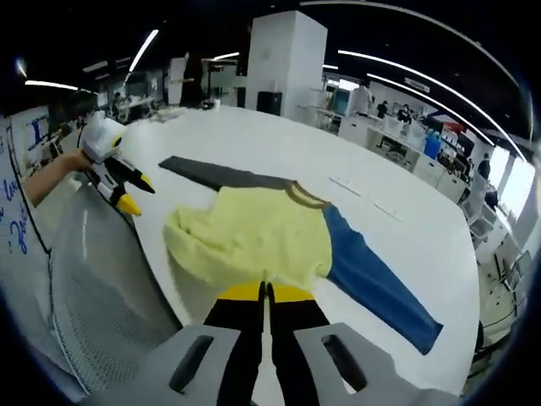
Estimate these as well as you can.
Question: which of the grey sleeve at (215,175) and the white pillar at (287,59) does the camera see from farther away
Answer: The white pillar.

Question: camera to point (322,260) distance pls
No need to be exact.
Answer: Approximately 32 cm.

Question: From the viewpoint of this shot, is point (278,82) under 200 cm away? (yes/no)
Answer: No.

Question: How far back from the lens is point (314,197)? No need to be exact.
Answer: Approximately 48 cm.

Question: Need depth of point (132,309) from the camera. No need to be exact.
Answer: Approximately 19 cm.

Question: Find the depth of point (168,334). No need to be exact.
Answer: Approximately 18 cm.

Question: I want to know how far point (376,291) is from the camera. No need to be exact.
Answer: Approximately 26 cm.

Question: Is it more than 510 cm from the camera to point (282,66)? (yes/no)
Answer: No.

